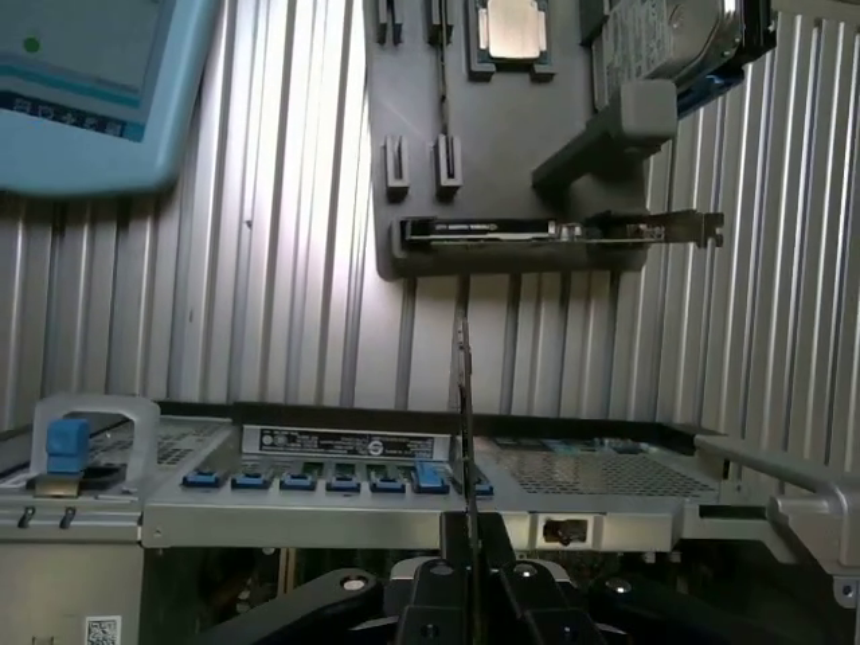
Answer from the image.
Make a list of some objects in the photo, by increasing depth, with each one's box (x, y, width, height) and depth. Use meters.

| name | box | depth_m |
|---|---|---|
| silver hard drive | [591, 0, 152, 110] | 0.287 |
| light blue tablet device | [0, 0, 220, 196] | 0.322 |
| gray plastic tray | [364, 0, 282, 280] | 0.386 |

